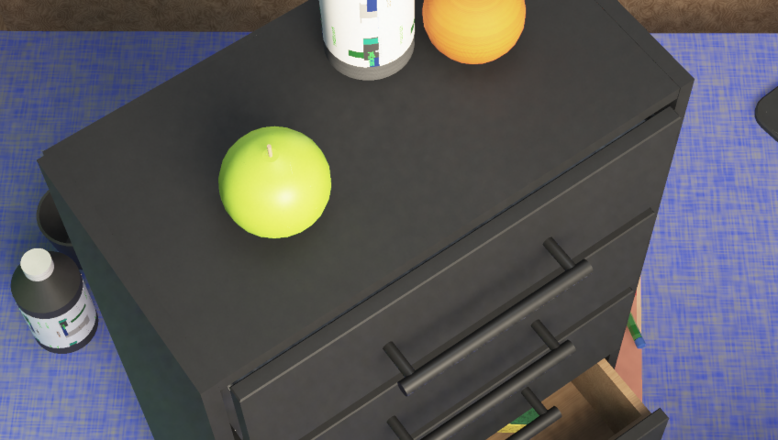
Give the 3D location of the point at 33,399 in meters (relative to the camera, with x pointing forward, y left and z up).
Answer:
(1.580, 0.368, -0.185)

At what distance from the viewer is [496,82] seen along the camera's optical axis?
38.88 inches

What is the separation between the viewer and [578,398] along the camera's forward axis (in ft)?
4.651

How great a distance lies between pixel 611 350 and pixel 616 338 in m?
0.020

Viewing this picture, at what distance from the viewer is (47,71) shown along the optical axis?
5.842 feet

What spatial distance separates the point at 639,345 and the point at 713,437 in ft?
0.393

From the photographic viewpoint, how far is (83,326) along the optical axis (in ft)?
5.184

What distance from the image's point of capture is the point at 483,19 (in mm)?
947

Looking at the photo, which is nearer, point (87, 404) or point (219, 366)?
point (219, 366)

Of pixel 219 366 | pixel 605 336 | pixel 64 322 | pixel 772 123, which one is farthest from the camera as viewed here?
pixel 772 123

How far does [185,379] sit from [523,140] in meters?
0.258

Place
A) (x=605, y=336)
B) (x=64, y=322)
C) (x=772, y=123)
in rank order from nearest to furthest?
(x=605, y=336), (x=64, y=322), (x=772, y=123)

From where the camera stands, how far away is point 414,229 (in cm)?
93.6

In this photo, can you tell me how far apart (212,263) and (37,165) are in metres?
0.847

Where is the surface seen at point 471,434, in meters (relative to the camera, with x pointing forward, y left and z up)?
(1.231, -0.066, -0.173)

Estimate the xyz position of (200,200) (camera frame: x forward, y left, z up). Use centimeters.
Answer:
(94.9, 11.7, 1.2)

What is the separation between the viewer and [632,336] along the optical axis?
1595 millimetres

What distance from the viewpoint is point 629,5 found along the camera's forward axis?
6.458ft

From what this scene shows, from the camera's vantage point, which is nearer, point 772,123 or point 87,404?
point 87,404

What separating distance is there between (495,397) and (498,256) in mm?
151

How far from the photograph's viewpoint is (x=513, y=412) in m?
1.255

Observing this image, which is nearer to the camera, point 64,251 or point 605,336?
point 605,336

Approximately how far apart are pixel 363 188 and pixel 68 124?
87.3 cm
